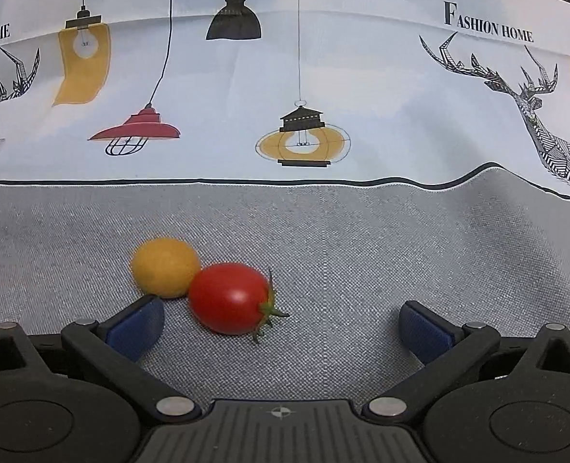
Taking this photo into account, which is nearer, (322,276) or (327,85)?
(322,276)

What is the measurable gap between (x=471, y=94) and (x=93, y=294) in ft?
1.091

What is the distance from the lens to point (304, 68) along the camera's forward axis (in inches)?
12.41

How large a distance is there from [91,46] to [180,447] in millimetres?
399

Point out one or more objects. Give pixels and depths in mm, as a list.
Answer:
- red cherry tomato [232,298]: 132 mm
- yellow fruit [165,266]: 141 mm

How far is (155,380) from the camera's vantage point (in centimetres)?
6.6

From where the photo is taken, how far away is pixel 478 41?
1.057 ft

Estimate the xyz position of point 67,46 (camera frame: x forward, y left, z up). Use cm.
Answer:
(30.3, 23.7, 19.8)

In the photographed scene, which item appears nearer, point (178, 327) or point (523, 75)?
point (178, 327)

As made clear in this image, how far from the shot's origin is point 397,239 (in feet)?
0.579

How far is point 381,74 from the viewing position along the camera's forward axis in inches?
12.40

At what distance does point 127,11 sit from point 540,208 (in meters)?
0.405

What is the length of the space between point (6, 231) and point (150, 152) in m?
0.118

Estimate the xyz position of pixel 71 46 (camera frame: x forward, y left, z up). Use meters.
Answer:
(0.304, 0.232, 0.199)

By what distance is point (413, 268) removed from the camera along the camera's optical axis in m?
0.162

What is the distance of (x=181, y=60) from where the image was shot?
12.62 inches

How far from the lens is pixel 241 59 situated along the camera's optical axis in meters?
0.318

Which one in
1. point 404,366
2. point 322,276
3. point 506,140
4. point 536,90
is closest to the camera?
point 404,366
